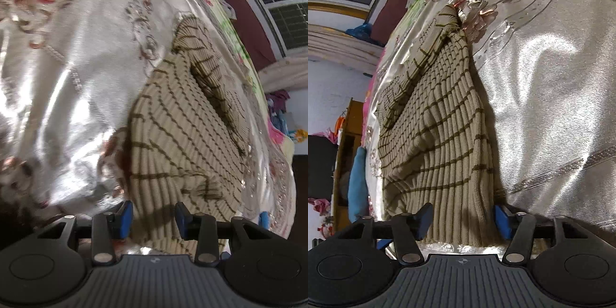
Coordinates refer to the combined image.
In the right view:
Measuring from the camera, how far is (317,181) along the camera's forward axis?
125.1cm

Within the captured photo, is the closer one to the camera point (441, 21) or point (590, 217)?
point (590, 217)

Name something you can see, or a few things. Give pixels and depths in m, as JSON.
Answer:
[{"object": "wooden shelf", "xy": [346, 132], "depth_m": 1.324}, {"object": "blue cushion", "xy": [356, 185], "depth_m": 0.602}, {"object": "black box", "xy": [318, 165], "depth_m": 1.305}, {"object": "bed", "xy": [569, 94], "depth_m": 0.107}]

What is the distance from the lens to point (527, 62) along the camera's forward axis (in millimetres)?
141

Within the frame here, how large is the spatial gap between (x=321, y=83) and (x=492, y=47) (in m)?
2.538

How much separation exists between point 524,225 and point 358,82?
2686 millimetres

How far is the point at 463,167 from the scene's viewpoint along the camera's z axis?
0.586 feet

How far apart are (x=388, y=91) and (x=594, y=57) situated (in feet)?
1.745

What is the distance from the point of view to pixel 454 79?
0.214 metres

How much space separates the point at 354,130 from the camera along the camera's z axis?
54.04 inches

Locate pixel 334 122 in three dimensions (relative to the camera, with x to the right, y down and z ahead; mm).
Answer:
(-1527, -402, 1695)

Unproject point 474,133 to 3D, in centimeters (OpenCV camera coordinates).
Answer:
(1.2, -2.0, 16.9)

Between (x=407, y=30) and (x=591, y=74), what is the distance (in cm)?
89.9

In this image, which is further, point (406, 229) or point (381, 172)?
point (381, 172)

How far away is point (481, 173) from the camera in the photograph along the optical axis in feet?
0.494

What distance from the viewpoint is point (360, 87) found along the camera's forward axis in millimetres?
2046

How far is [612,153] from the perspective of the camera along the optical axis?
0.080m

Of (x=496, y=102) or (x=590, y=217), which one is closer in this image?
(x=590, y=217)
